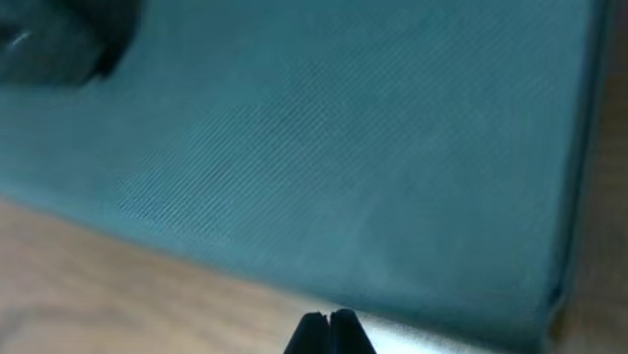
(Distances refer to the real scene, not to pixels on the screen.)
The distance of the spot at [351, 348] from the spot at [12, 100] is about 11.2 centimeters.
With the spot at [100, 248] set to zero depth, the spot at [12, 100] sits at -10.3 centimeters.
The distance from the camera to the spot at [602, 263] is 12.3 centimeters.
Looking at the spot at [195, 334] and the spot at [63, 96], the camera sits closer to the spot at [63, 96].
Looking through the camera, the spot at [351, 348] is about 7.5 centimeters away.
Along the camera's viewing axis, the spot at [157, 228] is 9.6 centimeters out.
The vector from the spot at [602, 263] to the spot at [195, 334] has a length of 14.8 centimeters.
